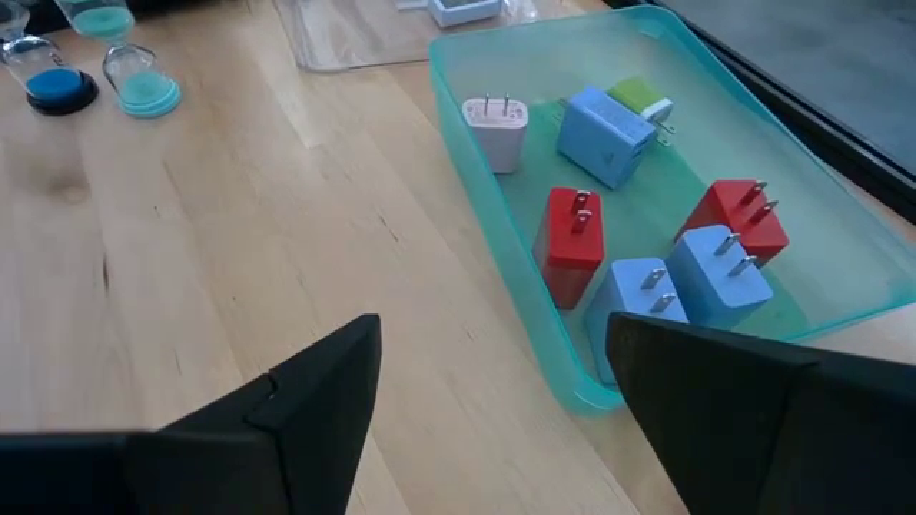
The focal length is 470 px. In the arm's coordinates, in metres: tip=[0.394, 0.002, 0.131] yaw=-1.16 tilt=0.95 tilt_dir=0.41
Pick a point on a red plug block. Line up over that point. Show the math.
Red plug block: at (570, 233)
Spot straight below the gripper: (476, 459)
Error right in the image ≈ 0.048 m
Error up in the image ≈ 0.099 m
Image right, in the arm's axes = (cos(yaw), sin(yaw)) = (cos(-1.16), sin(-1.16)) = (0.399, -0.917)
Image up, in the arm's axes = (-sin(yaw), cos(yaw)) = (0.917, 0.399)
Move = error right × image right + error up × image up = 0.048 × (0.399, -0.917) + 0.099 × (0.917, 0.399) = (0.110, -0.005) m
Goal = tip + move = (0.394, 0.002) + (0.110, -0.005) = (0.504, -0.003) m
Length of the move = √(0.110² + (-0.005)²) = 0.110 m
Lined up already (within 0.02 m)? 0.110 ≥ 0.02, so no
